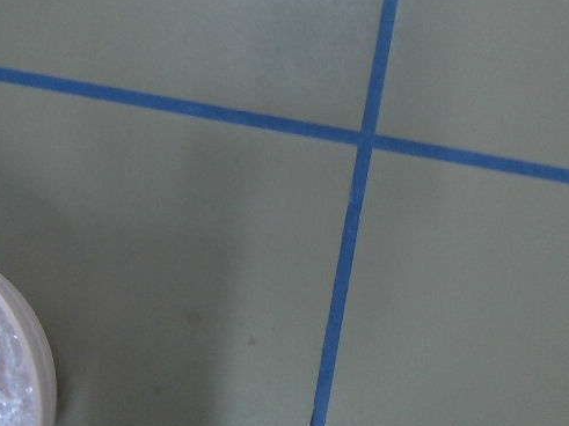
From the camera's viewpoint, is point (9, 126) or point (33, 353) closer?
point (33, 353)

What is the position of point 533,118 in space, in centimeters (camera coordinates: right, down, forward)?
(17.5, -6.6, 38.3)

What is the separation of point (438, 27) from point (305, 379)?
0.264 meters

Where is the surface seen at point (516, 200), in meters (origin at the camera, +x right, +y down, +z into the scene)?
(0.161, -0.008, 0.379)

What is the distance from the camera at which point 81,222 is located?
1.200 ft

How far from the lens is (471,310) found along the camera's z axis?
37.2cm

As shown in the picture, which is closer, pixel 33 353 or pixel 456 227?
pixel 33 353

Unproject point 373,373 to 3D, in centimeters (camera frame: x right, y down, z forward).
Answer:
(6.1, 10.9, 36.7)

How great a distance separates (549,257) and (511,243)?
0.092ft

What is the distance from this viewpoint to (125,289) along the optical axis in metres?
0.364

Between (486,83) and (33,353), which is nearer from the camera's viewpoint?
(33,353)

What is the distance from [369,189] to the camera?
1.232 feet

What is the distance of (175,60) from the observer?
376 millimetres

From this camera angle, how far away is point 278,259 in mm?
369

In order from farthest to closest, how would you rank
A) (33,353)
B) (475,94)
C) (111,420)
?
(475,94) > (111,420) > (33,353)

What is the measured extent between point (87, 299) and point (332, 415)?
184 millimetres

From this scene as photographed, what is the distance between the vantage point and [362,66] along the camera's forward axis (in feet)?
1.251

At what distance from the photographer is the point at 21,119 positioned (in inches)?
14.52

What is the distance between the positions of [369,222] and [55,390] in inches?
8.84

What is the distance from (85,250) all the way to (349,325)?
0.619 ft

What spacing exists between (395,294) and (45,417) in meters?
0.228

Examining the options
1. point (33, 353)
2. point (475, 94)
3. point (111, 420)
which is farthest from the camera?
point (475, 94)

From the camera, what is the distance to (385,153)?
1.239ft
